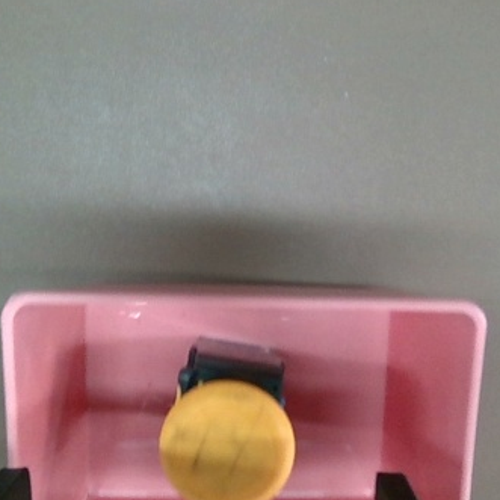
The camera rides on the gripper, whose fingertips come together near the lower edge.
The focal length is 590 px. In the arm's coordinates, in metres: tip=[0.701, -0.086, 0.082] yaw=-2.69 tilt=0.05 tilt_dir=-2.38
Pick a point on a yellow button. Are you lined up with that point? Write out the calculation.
Yellow button: pixel (228, 446)
Where the gripper would land: (208, 486)
Error right in the picture ≈ 0.006 m
Error up in the picture ≈ 0.012 m
Picture right, in the arm's axes = (cos(yaw), sin(yaw)) = (cos(-2.69), sin(-2.69)) = (-0.900, -0.436)
Picture up, in the arm's axes = (-sin(yaw), cos(yaw)) = (0.436, -0.900)
Move = error right · picture right + error up · picture up = 0.006 · (-0.900, -0.436) + 0.012 · (0.436, -0.900) = (0.000, -0.013) m
New position = tip + move = (0.701, -0.086) + (0.000, -0.013) = (0.701, -0.099) m
Length of the move = √(0.000² + (-0.013)²) = 0.013 m
Lined up (within 0.02 m)? 0.013 < 0.02, so yes
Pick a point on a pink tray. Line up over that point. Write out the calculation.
Pink tray: pixel (382, 381)
Where the gripper would land: (208, 486)
Error right in the picture ≈ 0.074 m
Error up in the picture ≈ 0.004 m
Picture right, in the arm's axes = (cos(yaw), sin(yaw)) = (cos(-2.69), sin(-2.69)) = (-0.900, -0.436)
Picture up, in the arm's axes = (-sin(yaw), cos(yaw)) = (0.436, -0.900)
Move = error right · picture right + error up · picture up = 0.074 · (-0.900, -0.436) + 0.004 · (0.436, -0.900) = (-0.065, -0.036) m
New position = tip + move = (0.701, -0.086) + (-0.065, -0.036) = (0.636, -0.122) m
Length of the move = √((-0.065)² + (-0.036)²) = 0.074 m
Lined up before the move (within 0.02 m)? 0.074 ≥ 0.02, so no
